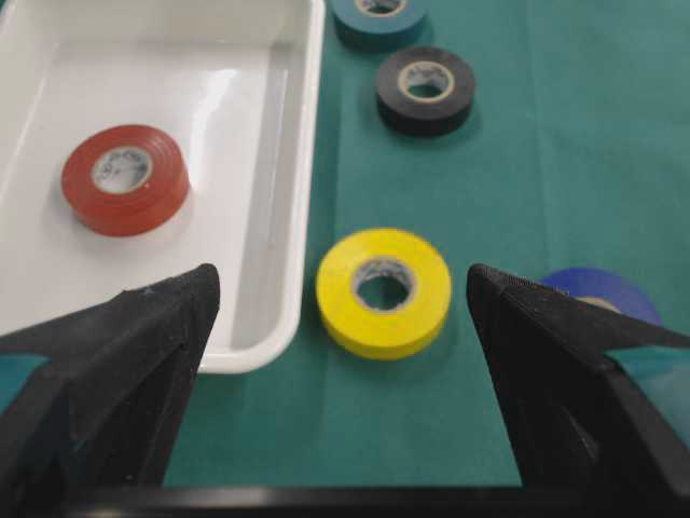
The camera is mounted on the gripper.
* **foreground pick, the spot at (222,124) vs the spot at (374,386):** spot at (374,386)
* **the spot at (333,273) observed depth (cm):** 38.6
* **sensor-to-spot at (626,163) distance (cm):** 44.4
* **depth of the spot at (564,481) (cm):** 12.1
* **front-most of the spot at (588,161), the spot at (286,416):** spot at (286,416)
